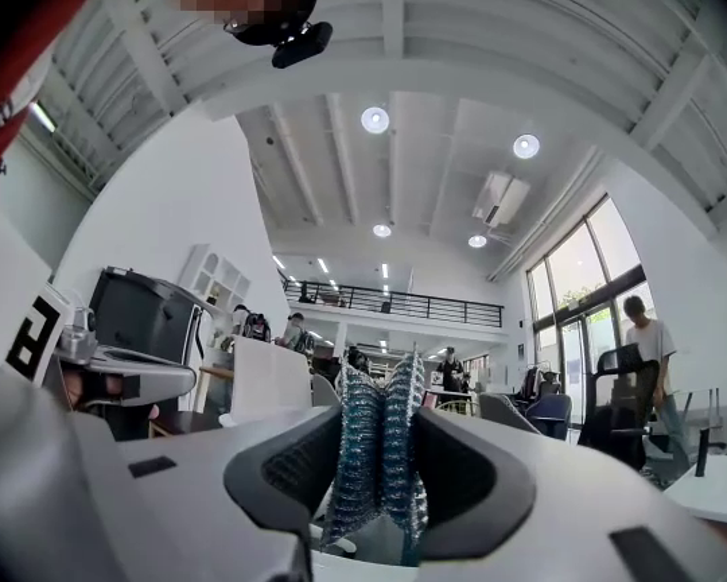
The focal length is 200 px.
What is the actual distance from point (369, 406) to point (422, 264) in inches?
239.29

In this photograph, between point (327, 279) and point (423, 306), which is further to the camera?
point (327, 279)

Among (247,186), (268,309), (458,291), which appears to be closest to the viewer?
(247,186)

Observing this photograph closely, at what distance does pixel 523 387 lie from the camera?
11.606 feet

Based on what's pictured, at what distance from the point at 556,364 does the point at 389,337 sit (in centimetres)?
431.6

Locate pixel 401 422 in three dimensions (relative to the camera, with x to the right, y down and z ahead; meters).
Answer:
(0.018, 0.064, 0.087)

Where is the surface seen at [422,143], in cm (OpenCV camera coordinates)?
(117.8, -320.8, 385.1)

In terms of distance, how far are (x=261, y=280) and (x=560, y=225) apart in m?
5.72

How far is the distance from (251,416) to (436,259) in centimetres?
593.7

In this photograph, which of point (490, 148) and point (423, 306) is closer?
point (490, 148)

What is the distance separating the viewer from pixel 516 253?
13.870ft

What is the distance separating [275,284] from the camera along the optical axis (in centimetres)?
376.7

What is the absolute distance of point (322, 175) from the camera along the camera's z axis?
17.552ft

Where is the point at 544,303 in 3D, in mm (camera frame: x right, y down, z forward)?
(4228, 212, 3750)

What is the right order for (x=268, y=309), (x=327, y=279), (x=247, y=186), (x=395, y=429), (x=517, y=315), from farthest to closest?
1. (x=327, y=279)
2. (x=517, y=315)
3. (x=268, y=309)
4. (x=247, y=186)
5. (x=395, y=429)

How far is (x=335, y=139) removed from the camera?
4.27m

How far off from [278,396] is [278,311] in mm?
3267

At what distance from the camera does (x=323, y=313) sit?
5.95m

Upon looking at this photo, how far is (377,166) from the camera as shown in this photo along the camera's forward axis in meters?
4.83

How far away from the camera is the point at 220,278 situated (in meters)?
2.35

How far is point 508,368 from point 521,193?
4.24 metres

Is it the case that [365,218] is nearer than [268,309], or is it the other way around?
[268,309]

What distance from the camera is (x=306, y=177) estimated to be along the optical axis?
5.37 m
